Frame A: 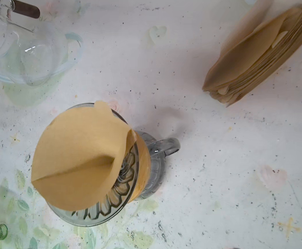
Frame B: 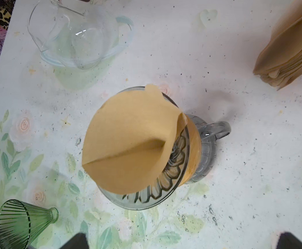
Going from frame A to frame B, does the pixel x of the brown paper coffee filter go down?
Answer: no
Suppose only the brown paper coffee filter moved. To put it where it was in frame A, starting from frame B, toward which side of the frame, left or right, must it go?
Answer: left
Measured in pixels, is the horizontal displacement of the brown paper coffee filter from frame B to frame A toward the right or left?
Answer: left
